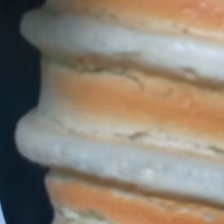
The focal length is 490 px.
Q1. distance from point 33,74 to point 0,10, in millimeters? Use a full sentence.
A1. The actual distance between point 33,74 and point 0,10 is close to 45 millimeters.

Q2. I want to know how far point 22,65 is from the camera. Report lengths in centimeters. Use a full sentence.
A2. The distance from the camera to point 22,65 is 32.1 centimeters.

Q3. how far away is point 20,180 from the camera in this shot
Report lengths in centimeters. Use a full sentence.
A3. Point 20,180 lies at roughly 33.0 centimeters from the camera.

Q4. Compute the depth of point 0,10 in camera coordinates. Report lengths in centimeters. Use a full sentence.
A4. The distance from the camera to point 0,10 is 31.9 centimeters.

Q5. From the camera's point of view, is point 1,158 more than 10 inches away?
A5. yes

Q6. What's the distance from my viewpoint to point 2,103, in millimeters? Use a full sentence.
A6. The camera sees point 2,103 at a depth of 325 millimeters.

